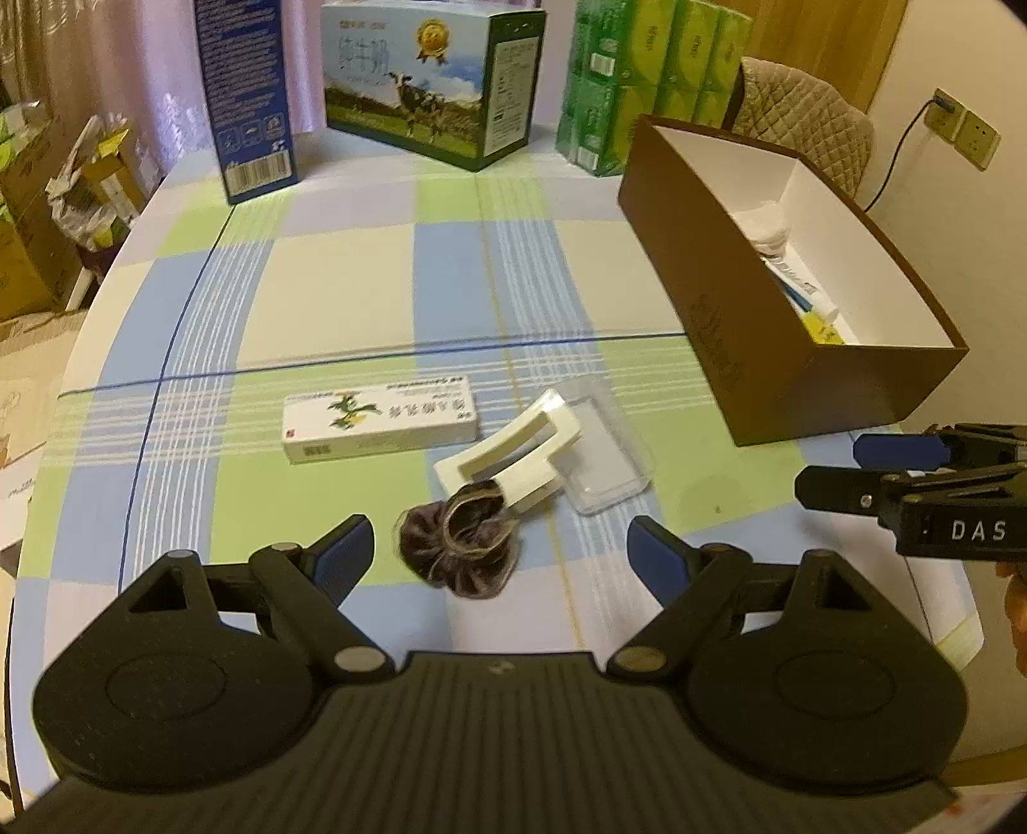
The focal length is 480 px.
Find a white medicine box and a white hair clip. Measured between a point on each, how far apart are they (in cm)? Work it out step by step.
White medicine box: at (379, 420), depth ≈ 29.5 cm
White hair clip: at (513, 455), depth ≈ 29.8 cm
Offset in the image plane ≈ 8.8 cm
Depth offset = 29.8 - 29.5 = 0.3 cm
Distance = sqrt(offset in the image plane^2 + depth offset^2) = sqrt(8.8^2 + 0.3^2) = 8.8 cm
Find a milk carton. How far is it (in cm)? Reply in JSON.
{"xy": [430, 77], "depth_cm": 45.5}
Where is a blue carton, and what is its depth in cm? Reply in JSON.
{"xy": [250, 96], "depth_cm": 37.4}
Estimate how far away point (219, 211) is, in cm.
45.6
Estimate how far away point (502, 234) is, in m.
0.461
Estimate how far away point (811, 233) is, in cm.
48.5
